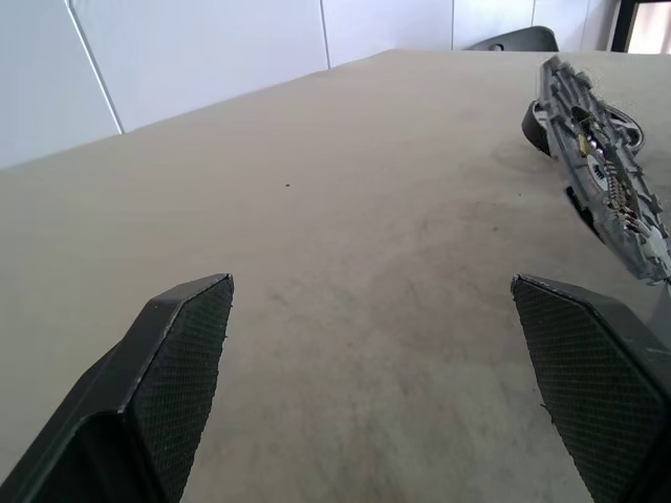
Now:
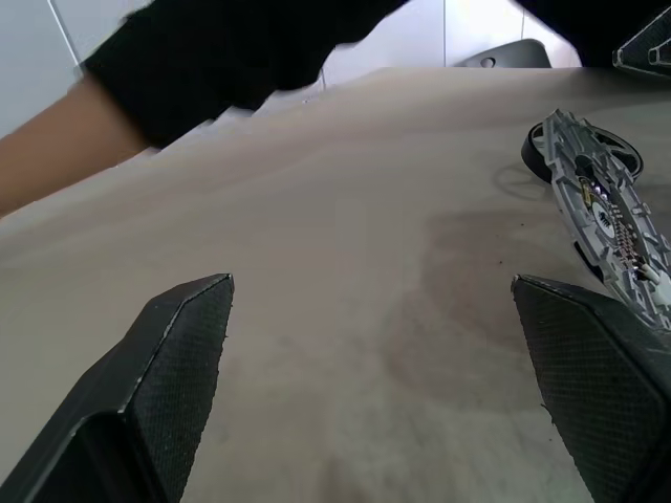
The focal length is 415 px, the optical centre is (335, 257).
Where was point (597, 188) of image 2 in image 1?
[592, 142]
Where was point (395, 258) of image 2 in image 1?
[392, 223]
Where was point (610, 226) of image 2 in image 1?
[604, 179]
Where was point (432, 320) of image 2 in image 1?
[425, 279]
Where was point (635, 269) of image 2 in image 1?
[627, 223]
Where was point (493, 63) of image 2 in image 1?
[501, 49]
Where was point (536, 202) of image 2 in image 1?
[535, 175]
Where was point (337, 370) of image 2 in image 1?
[328, 323]
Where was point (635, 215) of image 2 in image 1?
[630, 173]
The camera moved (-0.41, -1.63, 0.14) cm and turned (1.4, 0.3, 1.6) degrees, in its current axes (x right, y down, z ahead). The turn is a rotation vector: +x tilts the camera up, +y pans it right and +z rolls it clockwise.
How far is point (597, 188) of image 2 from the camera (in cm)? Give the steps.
Same point in image 1: (592, 142)
Lens distortion: small
Corrected for the turn = (592, 142) rotated by (-1.4, -0.3, -1.6) degrees = (584, 146)
Shift in y = 146 − 188 = -42 px
Pixels from centre = 146 − 257 = -111 px
Depth = (focal length × move down − pixels from centre × move ahead) / shift = (415 × (-1.63) − (-111) × 0.14) / (-42) = (-676.45 − (-15.54)) / (-42) = -660.91 / (-42) = 15.7 cm
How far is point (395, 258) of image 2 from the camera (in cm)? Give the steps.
Same point in image 1: (392, 223)
Lens distortion: small
Corrected for the turn = (392, 223) rotated by (-1.4, -0.3, -1.6) degrees = (389, 232)
Shift in y = 232 − 258 = -26 px
Pixels from centre = 232 − 257 = -25 px
Depth = (focal length × move down − pixels from centre × move ahead) / shift = (415 × (-1.63) − (-25) × 0.14) / (-26) = (-676.45 − (-3.5)) / (-26) = -672.95 / (-26) = 25.9 cm
